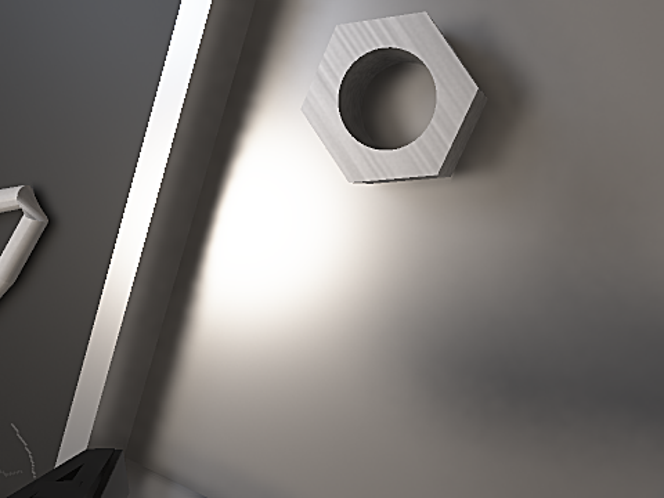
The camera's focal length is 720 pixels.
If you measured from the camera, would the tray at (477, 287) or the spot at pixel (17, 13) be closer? the tray at (477, 287)
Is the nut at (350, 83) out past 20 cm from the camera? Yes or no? no
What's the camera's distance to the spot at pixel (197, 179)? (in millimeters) 174 mm
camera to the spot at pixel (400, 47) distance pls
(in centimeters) 14.2 cm
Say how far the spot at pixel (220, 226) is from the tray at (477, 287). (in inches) 2.5 in
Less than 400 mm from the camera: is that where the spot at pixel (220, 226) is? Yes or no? yes
